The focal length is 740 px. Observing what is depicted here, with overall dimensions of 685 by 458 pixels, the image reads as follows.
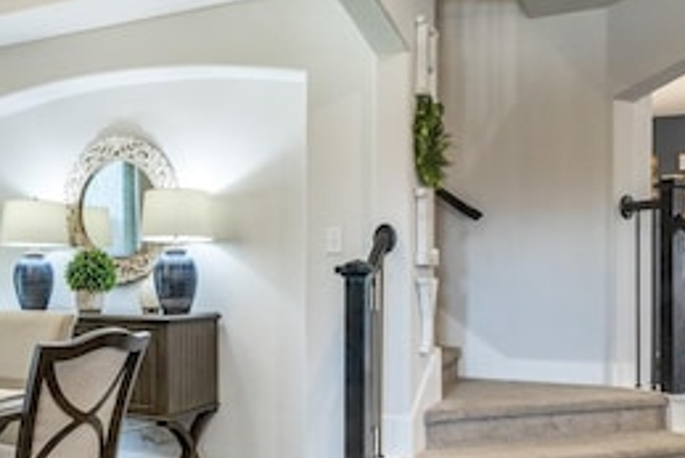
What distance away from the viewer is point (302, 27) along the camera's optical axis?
3.81 metres

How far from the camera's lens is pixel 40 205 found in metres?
4.25

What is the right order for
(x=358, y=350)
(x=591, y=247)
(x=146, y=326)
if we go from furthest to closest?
(x=591, y=247)
(x=146, y=326)
(x=358, y=350)

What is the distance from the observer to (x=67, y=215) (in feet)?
14.3

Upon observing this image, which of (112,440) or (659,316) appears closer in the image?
(112,440)

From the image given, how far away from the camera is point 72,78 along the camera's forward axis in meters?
4.35

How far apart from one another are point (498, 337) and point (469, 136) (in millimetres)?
1228

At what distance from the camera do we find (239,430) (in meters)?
4.02

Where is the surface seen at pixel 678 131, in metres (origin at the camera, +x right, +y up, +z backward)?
(3.35, 0.95, -8.13)

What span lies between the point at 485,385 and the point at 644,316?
38.5 inches

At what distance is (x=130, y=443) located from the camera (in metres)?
4.25

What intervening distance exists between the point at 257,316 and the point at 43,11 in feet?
6.66

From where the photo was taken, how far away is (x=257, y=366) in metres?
4.03

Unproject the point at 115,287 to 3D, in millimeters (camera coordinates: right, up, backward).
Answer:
(-1347, -346, -4203)

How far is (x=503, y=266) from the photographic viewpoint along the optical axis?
4.58m

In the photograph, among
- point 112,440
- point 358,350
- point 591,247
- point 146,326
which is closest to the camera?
point 112,440

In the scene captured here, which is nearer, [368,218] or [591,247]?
[368,218]

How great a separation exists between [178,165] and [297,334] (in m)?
1.24

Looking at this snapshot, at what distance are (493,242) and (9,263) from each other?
314cm

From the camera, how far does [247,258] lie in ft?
13.5

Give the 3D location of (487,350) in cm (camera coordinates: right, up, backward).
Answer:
(86, -75, -459)

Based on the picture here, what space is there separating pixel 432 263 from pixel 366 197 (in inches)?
18.7
